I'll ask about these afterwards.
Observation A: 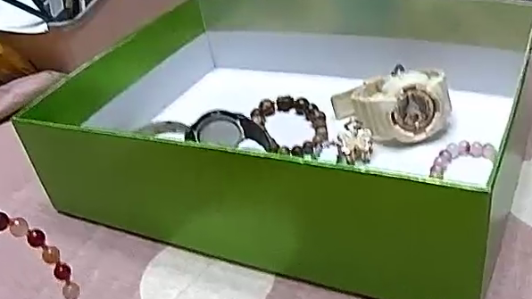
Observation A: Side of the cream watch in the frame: right.
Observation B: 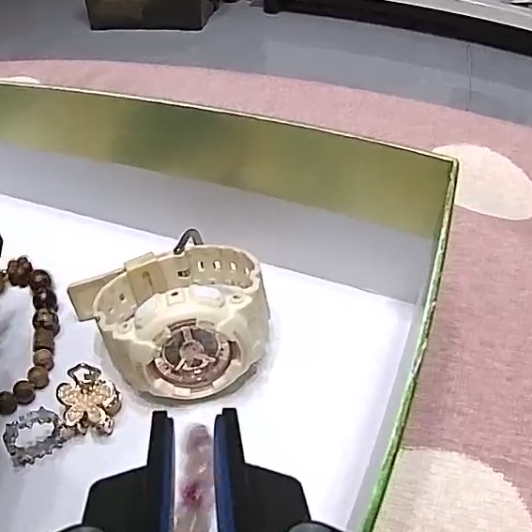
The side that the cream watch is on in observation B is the left.
